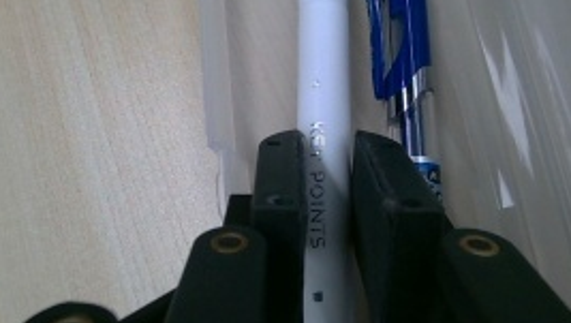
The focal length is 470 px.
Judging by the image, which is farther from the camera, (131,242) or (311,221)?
(131,242)

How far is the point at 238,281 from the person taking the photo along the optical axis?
0.198ft

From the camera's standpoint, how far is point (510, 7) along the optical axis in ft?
0.397

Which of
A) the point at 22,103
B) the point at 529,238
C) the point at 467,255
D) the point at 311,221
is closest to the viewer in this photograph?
the point at 467,255

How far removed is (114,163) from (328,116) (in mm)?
66

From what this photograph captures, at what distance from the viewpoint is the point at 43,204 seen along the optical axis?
0.410 ft

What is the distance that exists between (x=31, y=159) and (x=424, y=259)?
110mm

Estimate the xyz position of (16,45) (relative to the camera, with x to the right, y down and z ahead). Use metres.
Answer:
(-0.082, -0.035, 0.137)

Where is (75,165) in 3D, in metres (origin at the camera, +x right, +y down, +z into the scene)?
(-0.057, 0.001, 0.126)

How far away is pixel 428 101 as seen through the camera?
108mm

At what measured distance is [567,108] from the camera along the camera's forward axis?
114mm

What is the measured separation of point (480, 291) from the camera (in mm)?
58

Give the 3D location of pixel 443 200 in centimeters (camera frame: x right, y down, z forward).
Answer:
(3.8, 0.9, 11.2)

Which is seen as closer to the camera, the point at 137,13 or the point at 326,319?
the point at 326,319

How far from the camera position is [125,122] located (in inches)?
5.01

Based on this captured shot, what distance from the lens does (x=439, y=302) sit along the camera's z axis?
6.9 cm

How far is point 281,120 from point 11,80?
8.2 cm

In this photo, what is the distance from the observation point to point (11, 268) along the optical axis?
0.400 feet

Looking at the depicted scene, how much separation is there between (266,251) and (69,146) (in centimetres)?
8.5

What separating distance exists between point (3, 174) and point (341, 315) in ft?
0.336

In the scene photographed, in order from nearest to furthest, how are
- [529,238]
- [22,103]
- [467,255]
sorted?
1. [467,255]
2. [529,238]
3. [22,103]
